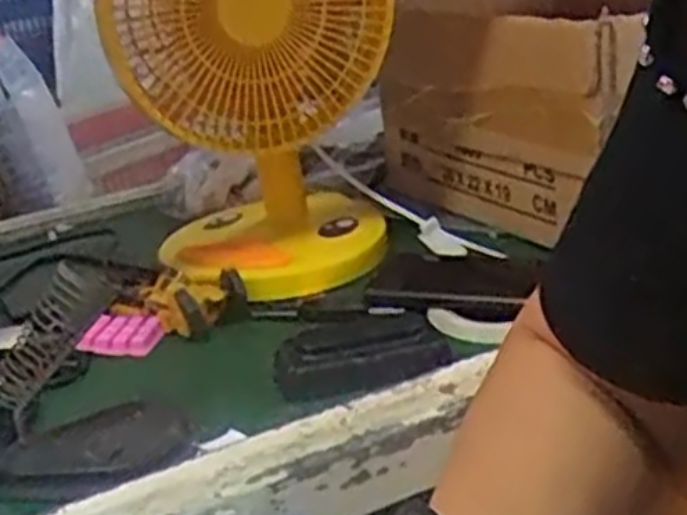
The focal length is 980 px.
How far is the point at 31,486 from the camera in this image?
534mm

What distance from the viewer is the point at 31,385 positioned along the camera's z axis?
1.780 feet

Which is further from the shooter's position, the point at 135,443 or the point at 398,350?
the point at 398,350

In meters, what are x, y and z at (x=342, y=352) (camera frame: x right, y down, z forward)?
(-0.001, 0.060, 0.623)

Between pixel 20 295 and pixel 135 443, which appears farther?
pixel 20 295

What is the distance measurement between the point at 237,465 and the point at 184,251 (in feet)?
1.028

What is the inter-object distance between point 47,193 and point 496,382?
1719 mm

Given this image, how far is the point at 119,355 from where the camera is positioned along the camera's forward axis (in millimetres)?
692

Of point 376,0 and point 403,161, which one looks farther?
point 403,161

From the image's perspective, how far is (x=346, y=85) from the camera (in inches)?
29.24

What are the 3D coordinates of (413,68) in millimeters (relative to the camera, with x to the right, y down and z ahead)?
(67, -183, 944)

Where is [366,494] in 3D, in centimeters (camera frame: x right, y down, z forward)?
(1.2, 13.1, 54.6)

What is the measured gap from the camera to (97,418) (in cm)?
59.3

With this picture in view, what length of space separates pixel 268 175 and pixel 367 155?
0.344 ft

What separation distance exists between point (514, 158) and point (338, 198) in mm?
189

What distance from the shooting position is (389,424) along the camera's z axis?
0.550 metres

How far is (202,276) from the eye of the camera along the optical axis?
751mm

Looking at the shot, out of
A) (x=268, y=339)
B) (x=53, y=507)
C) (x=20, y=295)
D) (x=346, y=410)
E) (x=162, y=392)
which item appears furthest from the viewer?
(x=20, y=295)

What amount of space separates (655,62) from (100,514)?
0.354 m

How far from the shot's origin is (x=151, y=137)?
2737mm

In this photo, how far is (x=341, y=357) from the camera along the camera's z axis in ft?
2.029

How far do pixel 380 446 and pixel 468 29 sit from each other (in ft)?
1.749

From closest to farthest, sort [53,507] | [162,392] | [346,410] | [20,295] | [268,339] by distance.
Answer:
1. [53,507]
2. [346,410]
3. [162,392]
4. [268,339]
5. [20,295]
